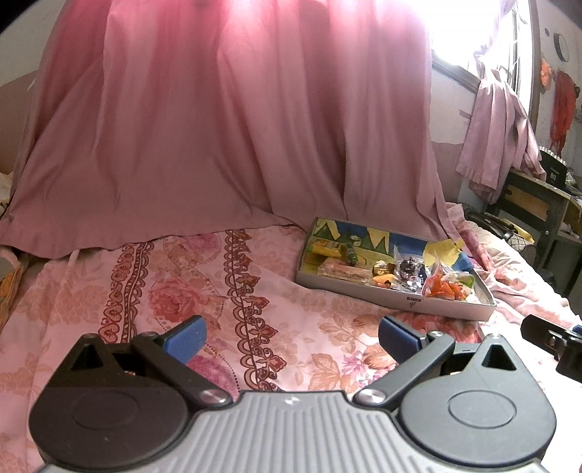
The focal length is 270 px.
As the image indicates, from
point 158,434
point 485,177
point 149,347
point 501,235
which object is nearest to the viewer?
point 158,434

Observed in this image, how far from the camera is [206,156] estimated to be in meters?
0.572

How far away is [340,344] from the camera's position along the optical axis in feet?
1.081

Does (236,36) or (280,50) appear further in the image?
(280,50)

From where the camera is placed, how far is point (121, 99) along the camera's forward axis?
381mm

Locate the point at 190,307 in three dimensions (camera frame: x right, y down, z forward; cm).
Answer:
(-13.3, 7.1, 32.9)

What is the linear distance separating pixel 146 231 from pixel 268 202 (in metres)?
0.294

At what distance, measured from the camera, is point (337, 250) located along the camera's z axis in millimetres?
470

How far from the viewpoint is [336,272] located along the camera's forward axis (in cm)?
39.2

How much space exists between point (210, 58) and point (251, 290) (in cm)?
50.4

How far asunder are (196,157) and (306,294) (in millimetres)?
405

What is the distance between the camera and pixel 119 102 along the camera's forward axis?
38.1 centimetres

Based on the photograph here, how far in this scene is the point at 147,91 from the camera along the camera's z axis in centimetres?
43.0

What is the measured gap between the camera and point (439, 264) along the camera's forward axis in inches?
18.48

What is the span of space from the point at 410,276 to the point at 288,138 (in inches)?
15.65

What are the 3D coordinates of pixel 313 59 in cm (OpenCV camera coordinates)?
(5.0, -46.8, 53.0)

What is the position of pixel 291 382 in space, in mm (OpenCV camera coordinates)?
(-2, 140, 269)

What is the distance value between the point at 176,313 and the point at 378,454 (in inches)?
12.78

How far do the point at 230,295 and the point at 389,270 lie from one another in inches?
11.27

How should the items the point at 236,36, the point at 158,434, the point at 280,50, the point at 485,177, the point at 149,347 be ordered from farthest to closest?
1. the point at 485,177
2. the point at 280,50
3. the point at 236,36
4. the point at 149,347
5. the point at 158,434

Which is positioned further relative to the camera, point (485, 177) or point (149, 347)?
point (485, 177)

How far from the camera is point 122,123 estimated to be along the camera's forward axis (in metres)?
0.411
